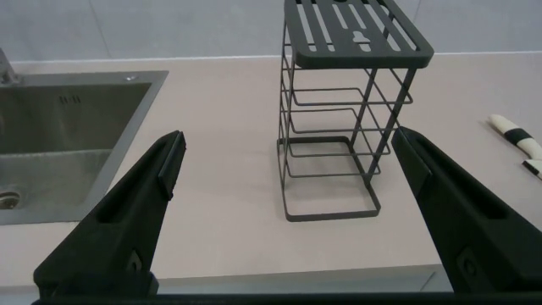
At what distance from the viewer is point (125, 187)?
0.092 m

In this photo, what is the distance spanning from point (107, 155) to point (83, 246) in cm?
71.0

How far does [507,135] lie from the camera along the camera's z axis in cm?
47.6

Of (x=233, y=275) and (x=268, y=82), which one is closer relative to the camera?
(x=233, y=275)

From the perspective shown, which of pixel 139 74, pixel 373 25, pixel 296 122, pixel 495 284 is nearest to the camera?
pixel 495 284

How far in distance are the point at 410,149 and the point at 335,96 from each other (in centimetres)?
49.8

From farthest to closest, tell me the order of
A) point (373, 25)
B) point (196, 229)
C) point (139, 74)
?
point (139, 74) → point (196, 229) → point (373, 25)

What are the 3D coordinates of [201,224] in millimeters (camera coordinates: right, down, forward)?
(-89, 84, 350)

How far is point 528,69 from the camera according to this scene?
69.9 centimetres

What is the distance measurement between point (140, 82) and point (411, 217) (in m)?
0.596

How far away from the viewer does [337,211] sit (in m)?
0.362

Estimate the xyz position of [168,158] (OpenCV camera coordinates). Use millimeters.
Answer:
(-40, 1, 109)

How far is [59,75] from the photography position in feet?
2.139

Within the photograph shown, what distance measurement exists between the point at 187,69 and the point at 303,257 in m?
0.554

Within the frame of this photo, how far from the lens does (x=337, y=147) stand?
0.453m

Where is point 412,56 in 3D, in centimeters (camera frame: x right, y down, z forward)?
(11.0, -7.9, 21.8)

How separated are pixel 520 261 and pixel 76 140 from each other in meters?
0.822

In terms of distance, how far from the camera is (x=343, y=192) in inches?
15.14

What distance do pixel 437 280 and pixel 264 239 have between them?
0.708ft

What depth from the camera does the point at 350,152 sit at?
44.8cm

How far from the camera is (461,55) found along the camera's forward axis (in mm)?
760

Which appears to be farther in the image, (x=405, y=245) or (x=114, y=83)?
(x=114, y=83)

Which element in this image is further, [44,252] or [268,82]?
[268,82]
